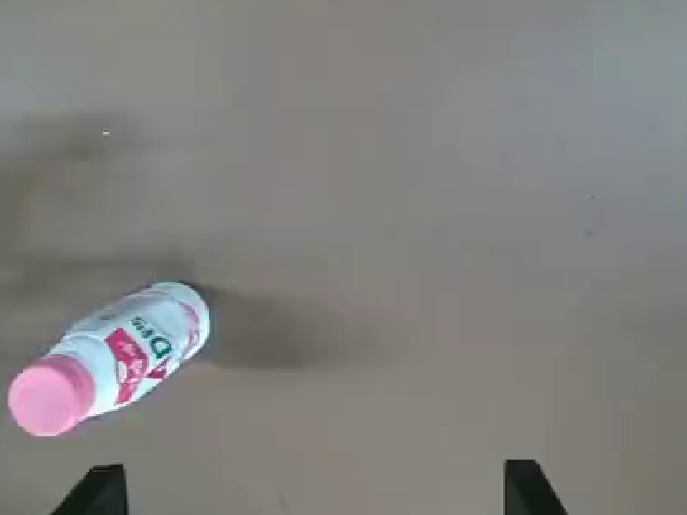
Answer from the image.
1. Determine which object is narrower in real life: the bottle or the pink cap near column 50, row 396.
pink cap
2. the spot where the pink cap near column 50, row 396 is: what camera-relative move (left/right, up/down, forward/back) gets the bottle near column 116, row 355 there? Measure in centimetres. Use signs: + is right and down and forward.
-1.9, 1.4, -4.4
